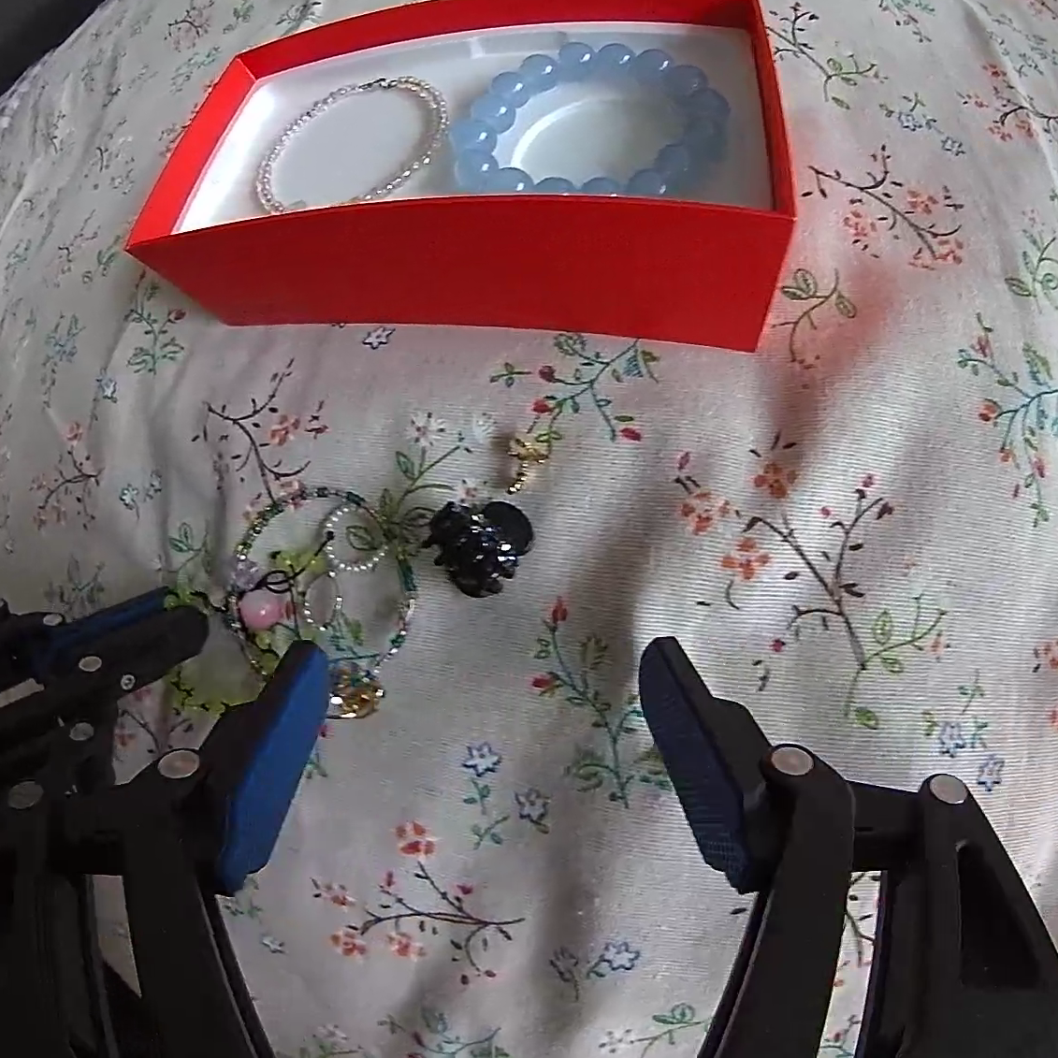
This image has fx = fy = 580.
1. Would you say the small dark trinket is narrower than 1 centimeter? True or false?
false
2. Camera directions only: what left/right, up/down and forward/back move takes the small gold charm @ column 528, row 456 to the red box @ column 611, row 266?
right by 2 centimeters / up by 4 centimeters / back by 3 centimeters
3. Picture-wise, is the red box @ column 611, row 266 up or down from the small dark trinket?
up
